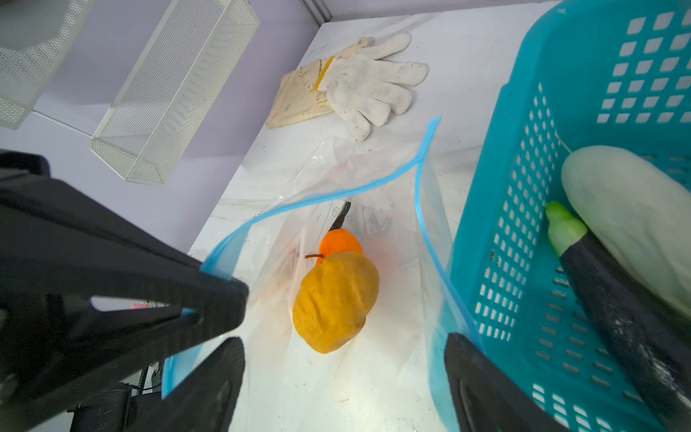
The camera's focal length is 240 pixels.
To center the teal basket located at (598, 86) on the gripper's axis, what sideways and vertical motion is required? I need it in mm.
You'd move 193 mm right and 83 mm up.

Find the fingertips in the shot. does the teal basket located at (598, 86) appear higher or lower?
The teal basket located at (598, 86) is higher in the shot.

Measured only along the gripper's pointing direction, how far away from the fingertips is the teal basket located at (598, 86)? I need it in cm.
Roughly 13.5 cm ahead of the tips.

